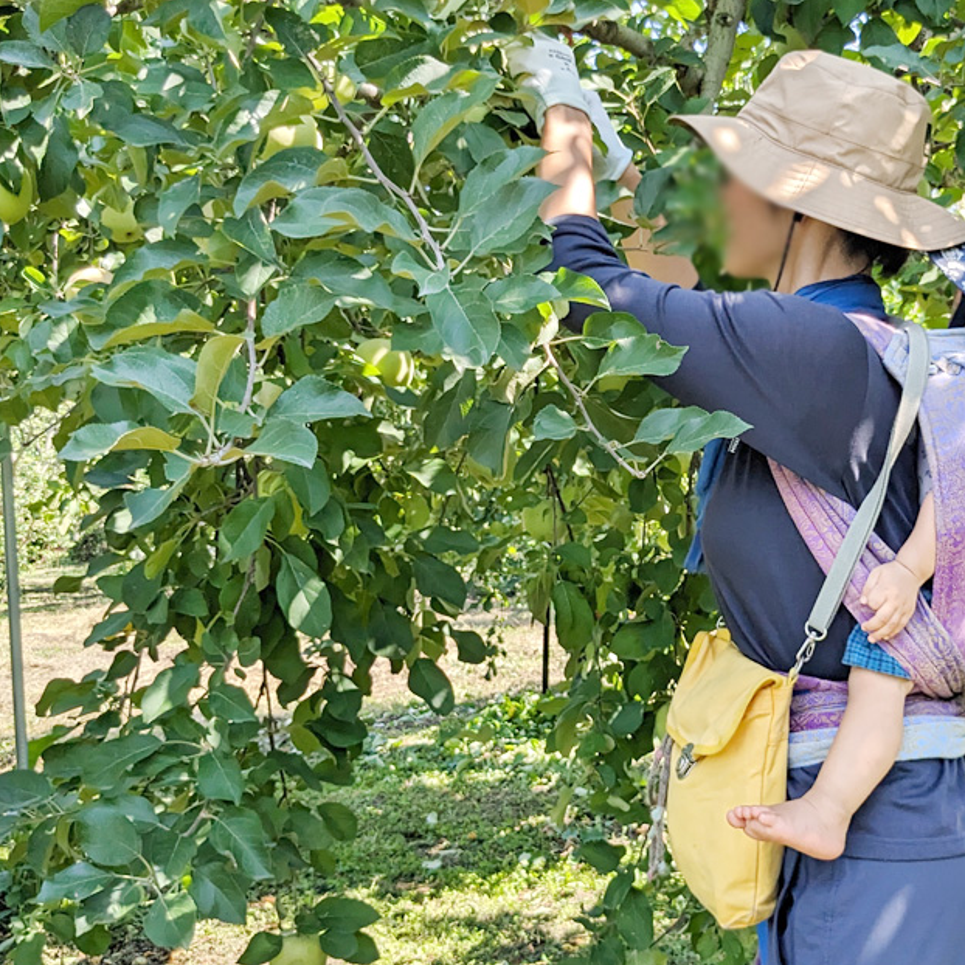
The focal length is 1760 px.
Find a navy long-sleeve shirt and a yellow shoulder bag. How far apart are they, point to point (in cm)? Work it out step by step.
Navy long-sleeve shirt: pixel (748, 518), depth ≈ 187.5 cm
Yellow shoulder bag: pixel (756, 720), depth ≈ 183.5 cm
Offset across the image ≈ 20.7 cm
Depth offset = 187.5 − 183.5 = 4.0 cm
Straight-line distance = √(offset across the image² + depth offset²) = √(20.7² + 4.0²) = 21.1 cm
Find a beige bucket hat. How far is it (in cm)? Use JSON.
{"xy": [835, 149], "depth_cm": 191.3}
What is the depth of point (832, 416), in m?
1.81
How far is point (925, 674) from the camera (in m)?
1.81
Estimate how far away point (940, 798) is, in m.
1.82
